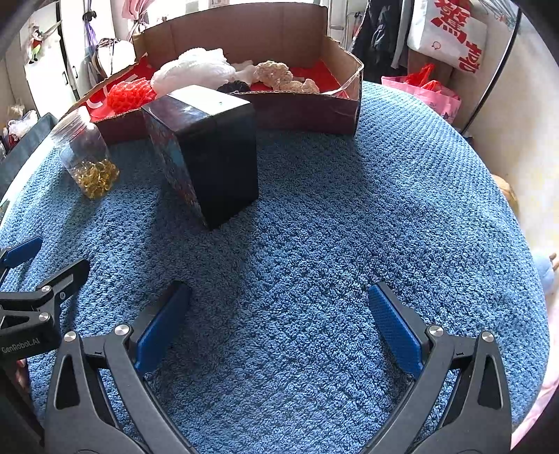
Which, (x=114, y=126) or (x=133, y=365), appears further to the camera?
(x=114, y=126)

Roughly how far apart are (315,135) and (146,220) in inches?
6.21

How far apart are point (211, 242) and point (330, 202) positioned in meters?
0.079

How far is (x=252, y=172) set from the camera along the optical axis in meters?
0.121

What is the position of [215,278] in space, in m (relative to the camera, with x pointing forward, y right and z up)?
(0.108, -0.033, -0.029)

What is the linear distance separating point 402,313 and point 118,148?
0.286 m

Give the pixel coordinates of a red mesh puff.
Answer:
(131,94)

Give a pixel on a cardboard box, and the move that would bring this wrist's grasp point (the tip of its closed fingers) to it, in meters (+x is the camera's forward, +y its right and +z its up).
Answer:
[306,108], offset (0.029, 0.023, 0.130)

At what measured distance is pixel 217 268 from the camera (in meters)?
0.111

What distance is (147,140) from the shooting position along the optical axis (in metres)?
0.189

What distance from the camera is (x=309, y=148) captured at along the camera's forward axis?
0.173 m

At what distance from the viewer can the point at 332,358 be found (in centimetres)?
8.4

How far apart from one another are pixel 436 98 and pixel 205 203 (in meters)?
0.862

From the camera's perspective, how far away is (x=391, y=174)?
0.516 ft

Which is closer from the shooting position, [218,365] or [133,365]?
[133,365]

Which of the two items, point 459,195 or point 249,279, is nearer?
point 249,279

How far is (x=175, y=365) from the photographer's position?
79 millimetres

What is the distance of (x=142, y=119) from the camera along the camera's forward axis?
160 mm

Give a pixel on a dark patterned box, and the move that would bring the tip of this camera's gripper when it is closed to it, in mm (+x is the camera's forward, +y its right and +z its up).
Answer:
[209,153], offset (-37, -32, 68)

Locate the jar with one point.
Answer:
[87,153]

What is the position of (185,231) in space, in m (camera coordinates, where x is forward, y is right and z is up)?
(0.125, -0.057, -0.005)
